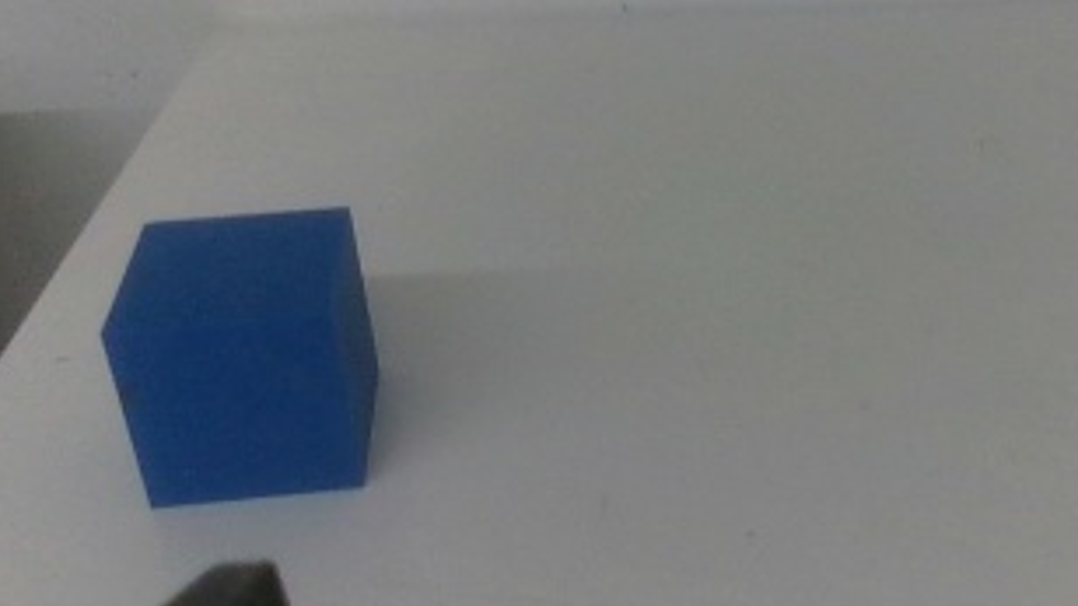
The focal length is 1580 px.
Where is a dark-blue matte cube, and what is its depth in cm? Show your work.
Location: (243, 355)
Edge pixels: (227, 219), (253, 494)
Size in pixels = √((253 - 227)² + (494 - 219)²) = 276 px
True size ≈ 6.9 cm
Depth = focal length · true size / size in pixels = 1580 · 6.9 / 276 = 39.5 cm
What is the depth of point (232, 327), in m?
0.361
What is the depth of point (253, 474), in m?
0.383
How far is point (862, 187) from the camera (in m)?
0.507
